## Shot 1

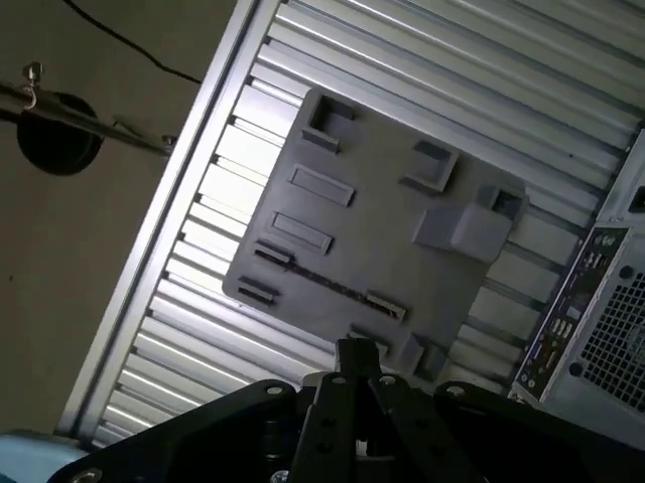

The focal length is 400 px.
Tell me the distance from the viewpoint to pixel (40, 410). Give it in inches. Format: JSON {"estimate_in": 47.4}
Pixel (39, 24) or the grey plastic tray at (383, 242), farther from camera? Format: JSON {"estimate": "pixel (39, 24)"}
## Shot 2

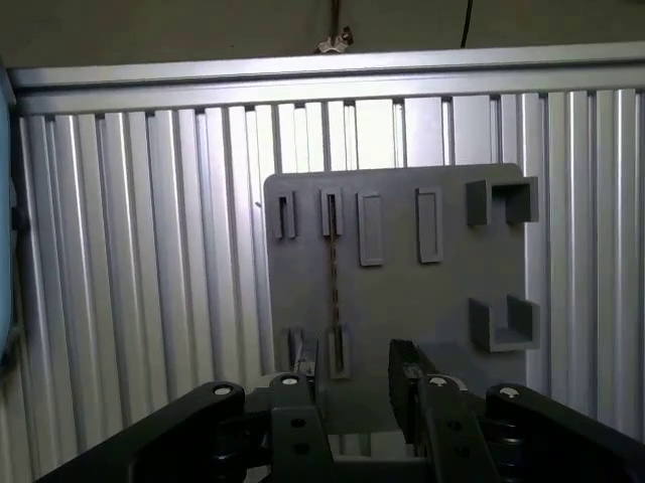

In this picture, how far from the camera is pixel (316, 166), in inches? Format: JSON {"estimate_in": 12.5}
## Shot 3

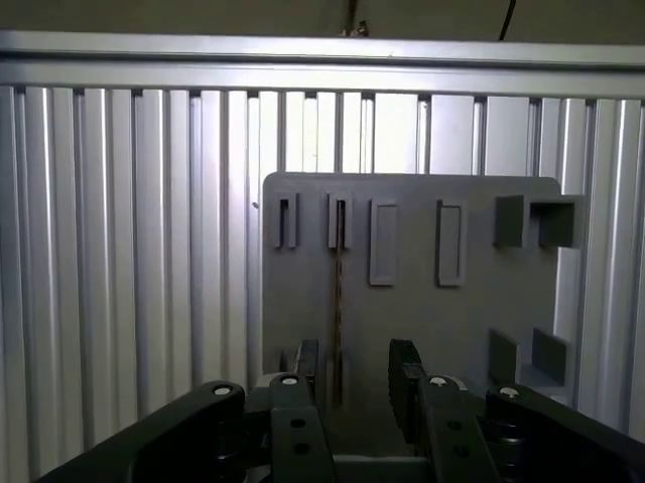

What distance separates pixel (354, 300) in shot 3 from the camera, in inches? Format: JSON {"estimate_in": 10.9}
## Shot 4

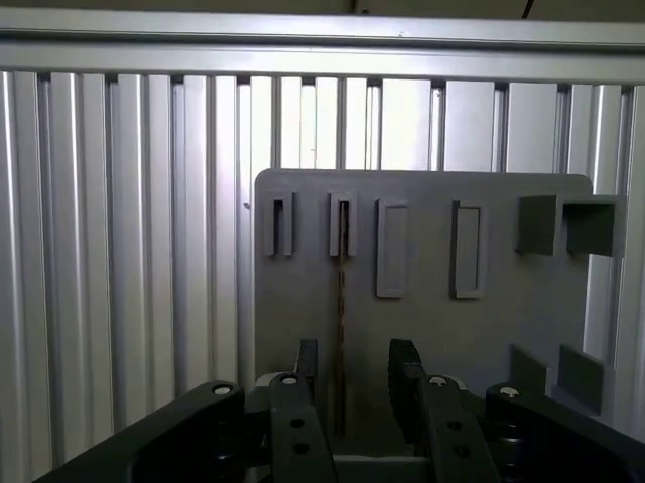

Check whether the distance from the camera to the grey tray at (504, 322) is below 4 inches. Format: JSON {"estimate": false}
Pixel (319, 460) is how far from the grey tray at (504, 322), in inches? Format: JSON {"estimate_in": 8.1}
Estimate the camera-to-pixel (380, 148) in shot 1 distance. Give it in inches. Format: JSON {"estimate_in": 14.1}
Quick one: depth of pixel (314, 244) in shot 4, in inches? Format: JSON {"estimate_in": 9.4}
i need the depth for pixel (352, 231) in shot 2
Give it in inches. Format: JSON {"estimate_in": 12.4}
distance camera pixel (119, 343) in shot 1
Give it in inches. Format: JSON {"estimate_in": 14.9}
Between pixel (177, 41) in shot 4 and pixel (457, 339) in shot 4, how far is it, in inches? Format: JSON {"estimate_in": 9.8}
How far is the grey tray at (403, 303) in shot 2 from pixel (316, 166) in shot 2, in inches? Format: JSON {"estimate_in": 5.1}
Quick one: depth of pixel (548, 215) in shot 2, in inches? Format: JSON {"estimate_in": 12.8}
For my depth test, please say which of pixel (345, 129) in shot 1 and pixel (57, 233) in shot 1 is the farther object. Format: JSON {"estimate": "pixel (57, 233) in shot 1"}
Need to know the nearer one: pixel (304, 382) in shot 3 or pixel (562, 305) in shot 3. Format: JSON {"estimate": "pixel (304, 382) in shot 3"}
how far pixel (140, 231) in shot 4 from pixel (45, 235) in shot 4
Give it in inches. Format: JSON {"estimate_in": 2.3}
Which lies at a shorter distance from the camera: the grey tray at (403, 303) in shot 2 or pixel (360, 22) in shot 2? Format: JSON {"estimate": "grey tray at (403, 303) in shot 2"}
